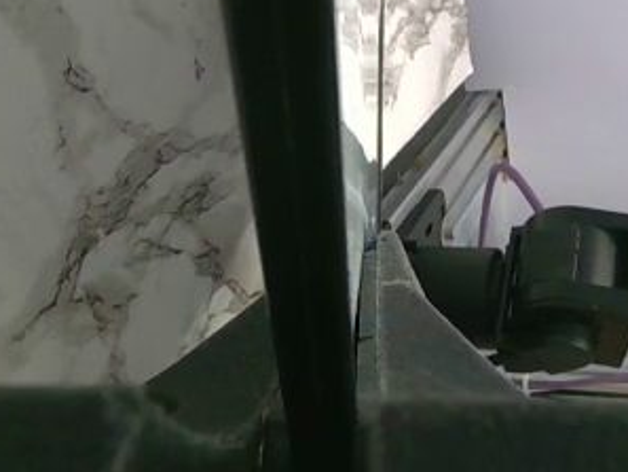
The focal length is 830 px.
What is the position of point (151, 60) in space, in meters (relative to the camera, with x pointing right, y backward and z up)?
(-0.058, -0.295, 0.063)

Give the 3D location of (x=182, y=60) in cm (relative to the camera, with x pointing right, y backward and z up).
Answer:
(-4.9, -31.2, 6.6)

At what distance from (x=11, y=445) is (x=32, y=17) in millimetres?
230

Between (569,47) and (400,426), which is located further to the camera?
(569,47)

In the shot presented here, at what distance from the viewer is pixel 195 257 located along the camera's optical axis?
32.7 centimetres

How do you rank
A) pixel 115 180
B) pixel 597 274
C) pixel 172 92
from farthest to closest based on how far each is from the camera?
pixel 597 274 → pixel 172 92 → pixel 115 180

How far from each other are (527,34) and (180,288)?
500 millimetres

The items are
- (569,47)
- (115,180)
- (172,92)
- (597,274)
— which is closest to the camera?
(115,180)

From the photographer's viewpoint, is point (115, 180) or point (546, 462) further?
point (115, 180)

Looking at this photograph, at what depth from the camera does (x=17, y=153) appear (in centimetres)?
24.2

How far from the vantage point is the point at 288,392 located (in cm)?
7.6

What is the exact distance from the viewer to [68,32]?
257mm

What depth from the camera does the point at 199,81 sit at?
0.324 metres

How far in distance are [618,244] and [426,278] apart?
0.372ft

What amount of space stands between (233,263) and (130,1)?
0.120 m

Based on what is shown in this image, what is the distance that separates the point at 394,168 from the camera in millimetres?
540

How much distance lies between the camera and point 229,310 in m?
0.352

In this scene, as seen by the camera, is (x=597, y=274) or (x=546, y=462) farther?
(x=597, y=274)

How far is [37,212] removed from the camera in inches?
9.84

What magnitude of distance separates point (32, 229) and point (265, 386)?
0.598 ft

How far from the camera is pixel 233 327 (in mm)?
102

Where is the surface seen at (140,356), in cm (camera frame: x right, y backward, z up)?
(-5.9, -29.8, -4.1)
